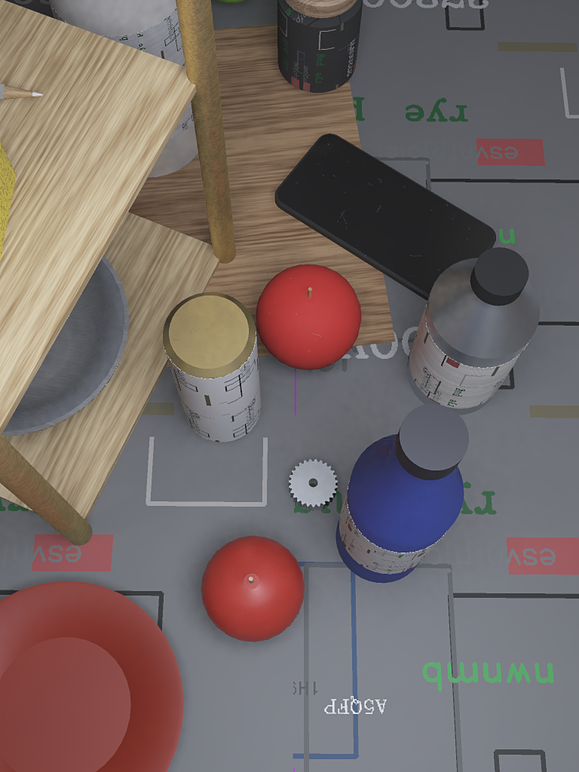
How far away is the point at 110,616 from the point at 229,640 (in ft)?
0.253

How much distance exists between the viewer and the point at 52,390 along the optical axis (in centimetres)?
63.7

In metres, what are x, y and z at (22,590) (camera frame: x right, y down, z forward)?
(-0.170, 0.130, 0.587)

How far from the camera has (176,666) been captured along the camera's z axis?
1.875 feet

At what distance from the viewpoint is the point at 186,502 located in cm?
62.2

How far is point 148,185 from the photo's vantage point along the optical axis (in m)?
0.705

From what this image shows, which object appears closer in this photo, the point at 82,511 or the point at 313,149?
the point at 82,511

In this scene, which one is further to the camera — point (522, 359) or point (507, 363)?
point (522, 359)

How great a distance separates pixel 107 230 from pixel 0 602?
10.39 inches

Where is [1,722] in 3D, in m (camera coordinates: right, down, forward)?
(-0.178, 0.208, 0.569)

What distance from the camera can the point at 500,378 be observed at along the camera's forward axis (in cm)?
59.2

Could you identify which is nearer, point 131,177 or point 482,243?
point 131,177

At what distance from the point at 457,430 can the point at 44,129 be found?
10.47 inches

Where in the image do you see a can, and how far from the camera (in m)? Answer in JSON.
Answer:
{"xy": [215, 365], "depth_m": 0.512}

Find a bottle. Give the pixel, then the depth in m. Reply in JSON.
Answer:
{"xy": [403, 495], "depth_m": 0.440}

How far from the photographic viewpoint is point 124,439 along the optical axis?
0.630 meters

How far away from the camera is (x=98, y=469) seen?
24.52 inches

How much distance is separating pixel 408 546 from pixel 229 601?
12.5 cm

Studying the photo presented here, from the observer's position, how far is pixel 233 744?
0.570 metres
